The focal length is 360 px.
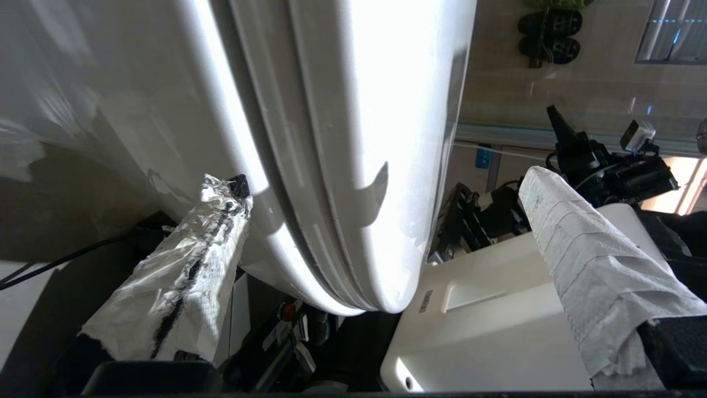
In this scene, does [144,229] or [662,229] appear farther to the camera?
[144,229]

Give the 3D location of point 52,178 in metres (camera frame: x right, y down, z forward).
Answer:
(-0.376, -0.030, 0.443)

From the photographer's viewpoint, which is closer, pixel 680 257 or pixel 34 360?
pixel 680 257

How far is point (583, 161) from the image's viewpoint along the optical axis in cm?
62.8

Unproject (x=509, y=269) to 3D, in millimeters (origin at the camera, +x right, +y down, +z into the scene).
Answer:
(173, 74, 400)

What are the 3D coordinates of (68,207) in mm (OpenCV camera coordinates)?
(-369, 6, 458)

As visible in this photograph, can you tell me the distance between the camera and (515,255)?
41.8cm

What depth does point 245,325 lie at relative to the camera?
1.442 ft

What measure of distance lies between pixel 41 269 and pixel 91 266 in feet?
0.19

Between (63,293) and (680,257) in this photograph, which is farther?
(63,293)

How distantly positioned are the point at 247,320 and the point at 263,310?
0.04 m

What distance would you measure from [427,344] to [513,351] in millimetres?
80

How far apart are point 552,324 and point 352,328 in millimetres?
241

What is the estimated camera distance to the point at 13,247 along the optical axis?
1.341ft

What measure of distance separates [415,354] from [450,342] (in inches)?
1.55

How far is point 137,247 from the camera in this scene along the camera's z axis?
522mm

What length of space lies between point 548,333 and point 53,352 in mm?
564

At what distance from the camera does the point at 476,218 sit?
706 millimetres

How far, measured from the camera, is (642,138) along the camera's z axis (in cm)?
57.6

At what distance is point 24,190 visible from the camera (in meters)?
0.42

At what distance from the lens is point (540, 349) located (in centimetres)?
31.5
